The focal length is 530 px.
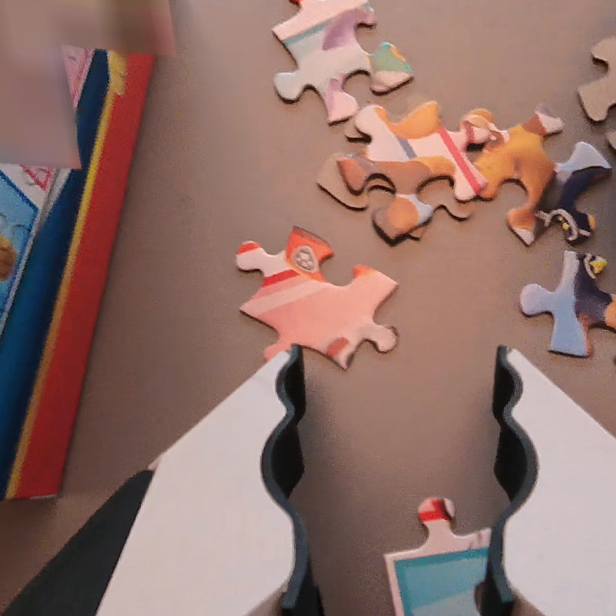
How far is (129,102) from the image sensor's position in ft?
0.625

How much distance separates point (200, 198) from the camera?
190mm

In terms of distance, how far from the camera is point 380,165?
183 millimetres

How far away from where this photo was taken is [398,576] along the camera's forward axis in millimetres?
144

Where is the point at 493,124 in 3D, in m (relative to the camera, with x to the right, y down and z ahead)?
(0.064, -0.060, 0.182)

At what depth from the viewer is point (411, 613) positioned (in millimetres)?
140

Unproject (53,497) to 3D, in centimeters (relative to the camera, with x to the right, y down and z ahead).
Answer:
(-7.5, 5.9, 16.8)

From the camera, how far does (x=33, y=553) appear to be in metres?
0.164

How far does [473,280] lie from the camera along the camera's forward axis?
0.168 m

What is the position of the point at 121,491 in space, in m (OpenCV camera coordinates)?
(-0.030, 0.031, 0.090)

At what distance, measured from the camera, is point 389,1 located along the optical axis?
0.202 metres

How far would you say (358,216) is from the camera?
18.1cm
